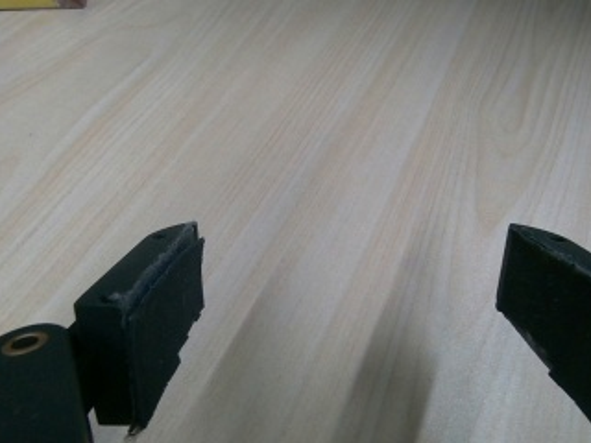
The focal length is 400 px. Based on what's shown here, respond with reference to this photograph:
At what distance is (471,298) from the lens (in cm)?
13.3

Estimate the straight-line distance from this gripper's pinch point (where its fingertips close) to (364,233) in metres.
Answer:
0.032

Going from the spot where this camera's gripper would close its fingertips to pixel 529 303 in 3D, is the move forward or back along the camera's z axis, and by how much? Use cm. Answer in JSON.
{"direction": "back", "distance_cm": 3.0}

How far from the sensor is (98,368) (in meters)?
0.066

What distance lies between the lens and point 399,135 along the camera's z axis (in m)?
0.166

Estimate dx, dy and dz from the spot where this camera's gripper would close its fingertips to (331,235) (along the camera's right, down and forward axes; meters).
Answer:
(-0.002, -0.003, 0.030)

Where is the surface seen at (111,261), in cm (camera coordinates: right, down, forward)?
(-6.1, 1.3, 13.6)

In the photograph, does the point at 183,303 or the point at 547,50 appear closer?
the point at 183,303

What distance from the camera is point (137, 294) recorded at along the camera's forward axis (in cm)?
6.7

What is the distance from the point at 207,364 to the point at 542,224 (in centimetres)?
13.0

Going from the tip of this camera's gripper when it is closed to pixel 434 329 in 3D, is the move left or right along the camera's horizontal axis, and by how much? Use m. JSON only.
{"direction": "right", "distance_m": 0.030}

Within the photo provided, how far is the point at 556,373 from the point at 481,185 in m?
0.094

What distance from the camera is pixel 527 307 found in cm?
8.3

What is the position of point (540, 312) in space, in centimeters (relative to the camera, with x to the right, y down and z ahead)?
(5.0, 1.9, 7.9)

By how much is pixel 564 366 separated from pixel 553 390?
59 mm

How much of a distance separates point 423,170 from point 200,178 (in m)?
0.087

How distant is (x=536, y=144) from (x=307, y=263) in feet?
0.374

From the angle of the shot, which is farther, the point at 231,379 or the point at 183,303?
the point at 231,379

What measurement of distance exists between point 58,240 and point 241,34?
0.124m

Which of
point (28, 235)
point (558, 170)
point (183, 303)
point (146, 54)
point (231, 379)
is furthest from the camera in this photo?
point (146, 54)

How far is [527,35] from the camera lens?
7.96 inches

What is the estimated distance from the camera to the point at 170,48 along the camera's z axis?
0.613 feet

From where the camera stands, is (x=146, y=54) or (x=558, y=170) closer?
(x=558, y=170)

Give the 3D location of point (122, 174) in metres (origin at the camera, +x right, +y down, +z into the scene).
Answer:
(-0.064, -0.018, 0.152)

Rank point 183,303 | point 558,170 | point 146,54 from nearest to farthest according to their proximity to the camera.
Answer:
1. point 183,303
2. point 558,170
3. point 146,54

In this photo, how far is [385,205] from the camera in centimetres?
14.9

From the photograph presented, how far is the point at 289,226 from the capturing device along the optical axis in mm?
144
